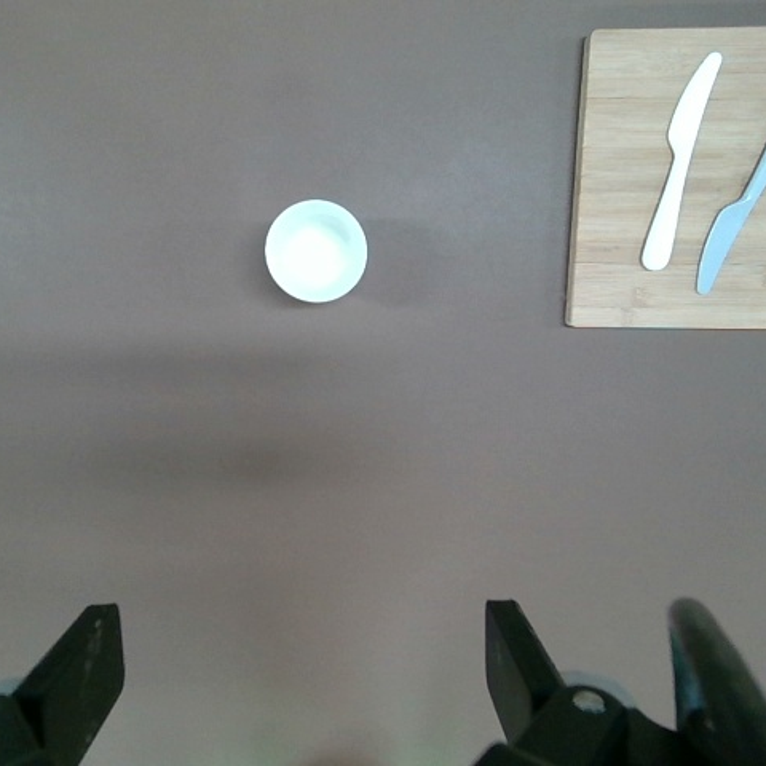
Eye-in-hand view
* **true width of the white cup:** 0.08 m.
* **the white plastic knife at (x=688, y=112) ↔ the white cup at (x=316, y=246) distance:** 0.32 m.
